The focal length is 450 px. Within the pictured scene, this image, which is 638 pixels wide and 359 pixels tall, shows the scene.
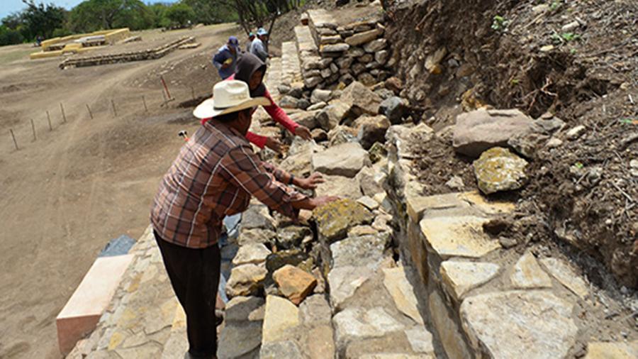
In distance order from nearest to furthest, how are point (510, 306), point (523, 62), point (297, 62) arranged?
1. point (510, 306)
2. point (523, 62)
3. point (297, 62)

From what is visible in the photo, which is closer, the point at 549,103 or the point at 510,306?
the point at 510,306

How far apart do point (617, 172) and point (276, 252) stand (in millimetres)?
2435

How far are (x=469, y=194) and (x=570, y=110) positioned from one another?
960 millimetres

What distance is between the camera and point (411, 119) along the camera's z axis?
570 cm

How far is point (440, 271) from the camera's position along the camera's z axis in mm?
2074

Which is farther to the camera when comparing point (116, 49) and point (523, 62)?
point (116, 49)

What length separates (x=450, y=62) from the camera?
571 centimetres

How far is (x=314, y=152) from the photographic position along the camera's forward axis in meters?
5.11

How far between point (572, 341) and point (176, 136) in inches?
462

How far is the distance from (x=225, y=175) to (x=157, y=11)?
189ft

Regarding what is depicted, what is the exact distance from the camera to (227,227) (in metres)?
5.09

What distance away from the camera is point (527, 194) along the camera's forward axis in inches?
93.9

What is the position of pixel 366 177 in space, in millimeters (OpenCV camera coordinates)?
(437, -23, 4062)

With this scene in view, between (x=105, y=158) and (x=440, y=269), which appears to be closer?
(x=440, y=269)

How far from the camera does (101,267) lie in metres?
5.89

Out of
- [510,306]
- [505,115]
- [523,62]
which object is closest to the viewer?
[510,306]

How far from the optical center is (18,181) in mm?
10656

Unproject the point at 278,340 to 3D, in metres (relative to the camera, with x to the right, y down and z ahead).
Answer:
(-0.25, 0.99, 2.74)

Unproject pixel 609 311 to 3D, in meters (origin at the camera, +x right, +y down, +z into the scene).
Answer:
(1.13, 0.51, 1.73)

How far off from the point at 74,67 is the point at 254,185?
88.3 feet

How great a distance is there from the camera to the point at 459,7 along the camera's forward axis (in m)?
5.58

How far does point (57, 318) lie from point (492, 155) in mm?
4788
